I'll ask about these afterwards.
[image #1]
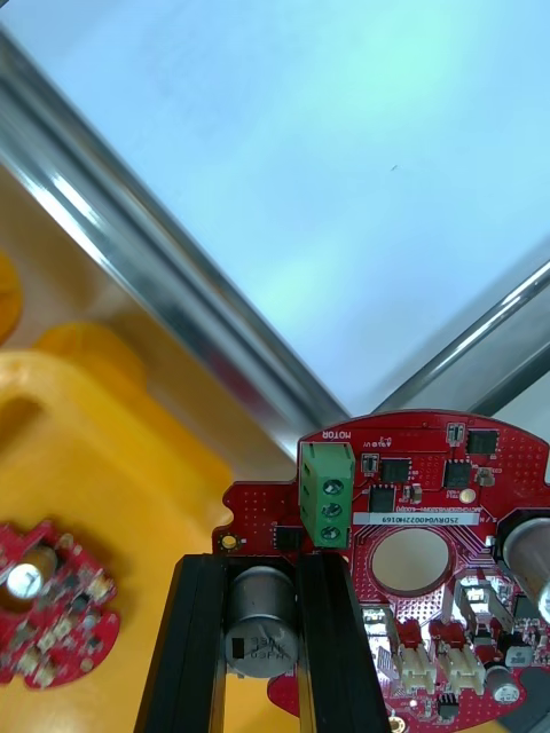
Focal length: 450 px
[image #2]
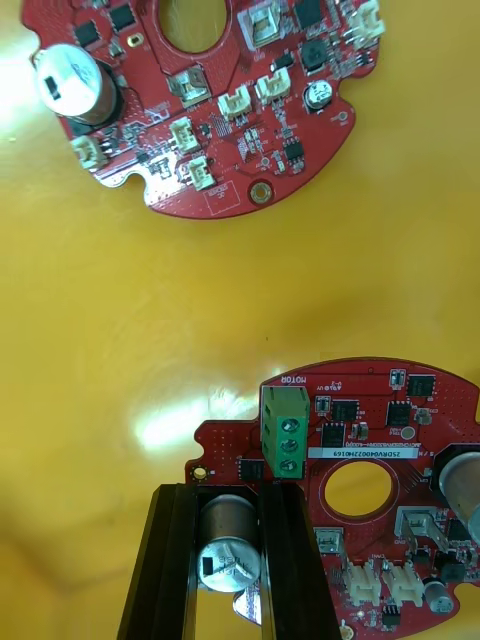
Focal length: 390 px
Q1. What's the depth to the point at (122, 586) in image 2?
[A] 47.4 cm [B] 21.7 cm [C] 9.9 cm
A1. B

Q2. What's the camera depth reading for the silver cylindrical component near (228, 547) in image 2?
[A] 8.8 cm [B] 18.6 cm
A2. A

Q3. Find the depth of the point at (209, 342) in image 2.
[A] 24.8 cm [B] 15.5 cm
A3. B

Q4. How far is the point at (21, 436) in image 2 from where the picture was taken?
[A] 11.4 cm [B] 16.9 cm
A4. B

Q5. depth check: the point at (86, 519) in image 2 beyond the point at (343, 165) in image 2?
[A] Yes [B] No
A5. A

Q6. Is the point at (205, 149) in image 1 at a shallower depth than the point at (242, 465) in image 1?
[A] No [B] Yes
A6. B

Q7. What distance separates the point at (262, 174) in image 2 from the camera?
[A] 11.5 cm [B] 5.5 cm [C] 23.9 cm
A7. A

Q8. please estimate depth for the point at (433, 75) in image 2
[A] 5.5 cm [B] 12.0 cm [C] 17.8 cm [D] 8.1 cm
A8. B

